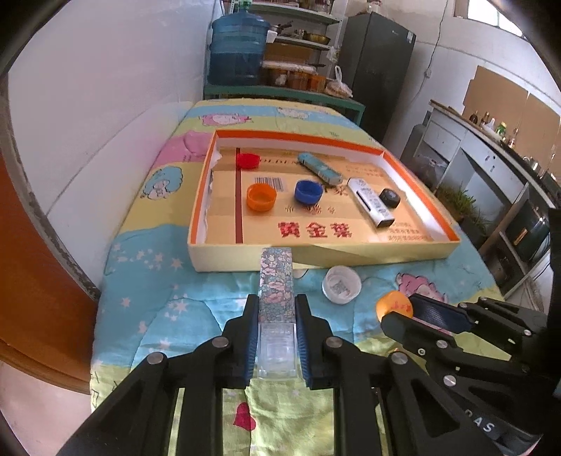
(1) will need to grip the blue cap, how wide is it
Measure in centimetres. Number only.
Solution: 3.0
